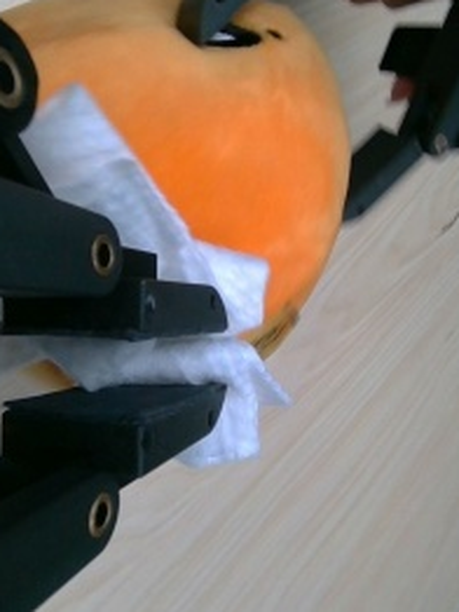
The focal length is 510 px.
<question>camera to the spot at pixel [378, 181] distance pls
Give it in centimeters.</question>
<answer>17.4 cm</answer>
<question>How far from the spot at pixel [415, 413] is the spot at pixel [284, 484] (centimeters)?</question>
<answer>14.4 cm</answer>
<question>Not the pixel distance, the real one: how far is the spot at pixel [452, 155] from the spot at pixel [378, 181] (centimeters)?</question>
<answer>26.1 cm</answer>
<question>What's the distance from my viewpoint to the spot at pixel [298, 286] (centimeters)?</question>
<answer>14.2 cm</answer>
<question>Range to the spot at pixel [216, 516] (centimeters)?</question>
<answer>26.3 cm</answer>
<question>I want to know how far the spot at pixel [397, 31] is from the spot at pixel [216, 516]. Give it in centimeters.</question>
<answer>23.6 cm</answer>
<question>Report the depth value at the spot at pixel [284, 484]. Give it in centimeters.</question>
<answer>29.6 cm</answer>
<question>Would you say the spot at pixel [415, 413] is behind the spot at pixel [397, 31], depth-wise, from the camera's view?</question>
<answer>yes</answer>
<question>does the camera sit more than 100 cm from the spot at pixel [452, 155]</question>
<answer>no</answer>
